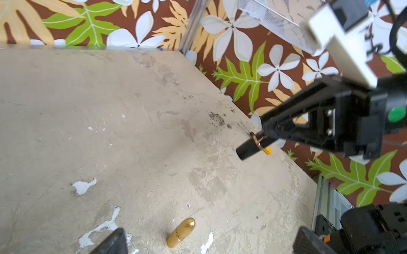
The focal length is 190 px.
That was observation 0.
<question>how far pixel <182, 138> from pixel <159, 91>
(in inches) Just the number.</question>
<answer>6.5</answer>
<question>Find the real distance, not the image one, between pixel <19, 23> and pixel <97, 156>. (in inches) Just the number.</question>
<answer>13.3</answer>
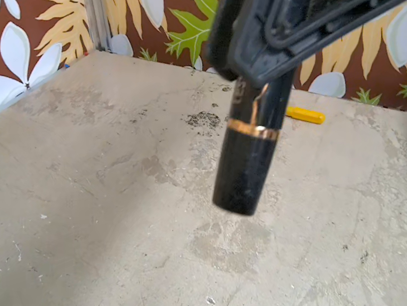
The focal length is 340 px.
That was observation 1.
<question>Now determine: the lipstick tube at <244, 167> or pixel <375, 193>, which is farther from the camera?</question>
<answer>pixel <375, 193></answer>
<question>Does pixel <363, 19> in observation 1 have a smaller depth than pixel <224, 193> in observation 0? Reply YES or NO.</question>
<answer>YES</answer>
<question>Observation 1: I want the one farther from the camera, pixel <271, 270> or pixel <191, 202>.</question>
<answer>pixel <191, 202></answer>
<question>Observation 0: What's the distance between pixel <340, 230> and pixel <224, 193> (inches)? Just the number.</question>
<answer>10.5</answer>
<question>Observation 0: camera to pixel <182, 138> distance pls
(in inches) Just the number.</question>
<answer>17.9</answer>
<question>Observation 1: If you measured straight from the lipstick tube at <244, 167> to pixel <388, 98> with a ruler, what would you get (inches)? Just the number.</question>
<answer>25.2</answer>
